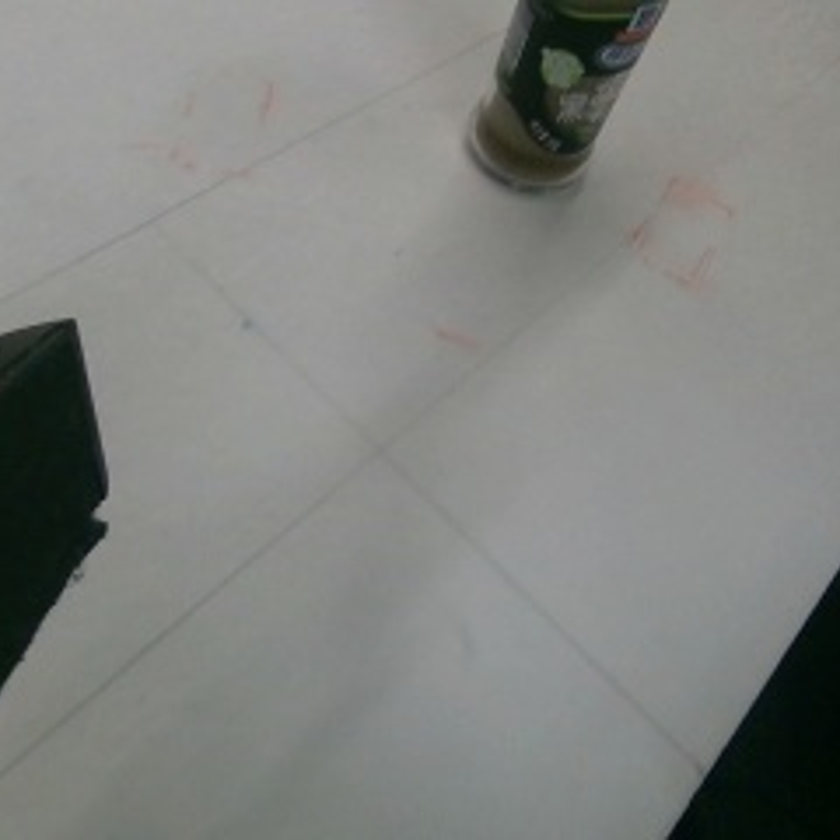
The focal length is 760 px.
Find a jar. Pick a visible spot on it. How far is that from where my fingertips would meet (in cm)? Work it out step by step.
Where the fingertips would meet: at (467, 387), depth ~ 10.8 cm
Jar: at (561, 89), depth ~ 21.4 cm
Ahead = object depth - fingertip depth = 21.4 - 10.8 = 10.6 cm
Right of the fingertips ~ 3.1 cm
Down from the fingertips ~ -8.9 cm
Total distance = sqrt(ahead**2 + right**2 + down**2) = sqrt(10.6**2 + 3.1**2 + (-8.9)**2) = 14.2 cm
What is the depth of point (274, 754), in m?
0.16
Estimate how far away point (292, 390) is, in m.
0.20
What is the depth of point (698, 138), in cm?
27.7
